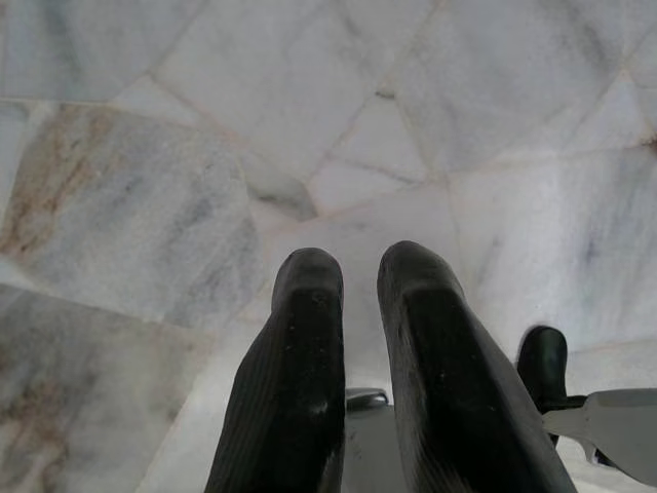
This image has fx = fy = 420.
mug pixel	Not found.
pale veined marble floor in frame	True.
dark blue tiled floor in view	False.
